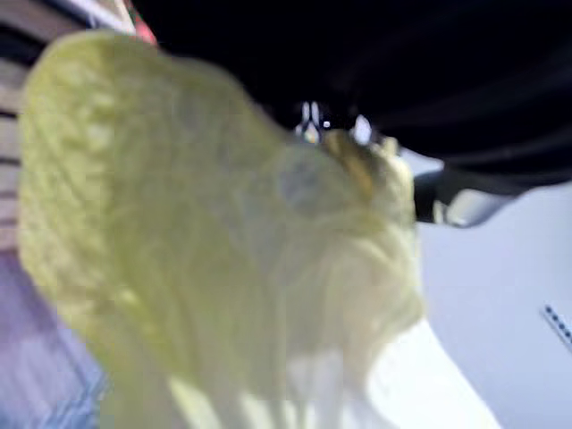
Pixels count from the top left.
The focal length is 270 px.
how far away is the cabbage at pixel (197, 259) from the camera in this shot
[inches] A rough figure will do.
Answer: Around 3 in.
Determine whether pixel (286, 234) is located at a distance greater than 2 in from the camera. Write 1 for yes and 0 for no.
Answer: 1
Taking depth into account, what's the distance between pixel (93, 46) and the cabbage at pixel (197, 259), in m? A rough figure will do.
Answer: Around 0.08 m.
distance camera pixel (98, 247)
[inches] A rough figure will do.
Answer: Around 4 in.
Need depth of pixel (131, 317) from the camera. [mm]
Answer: Around 85 mm.
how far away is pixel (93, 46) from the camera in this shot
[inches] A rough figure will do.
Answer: Around 4 in.
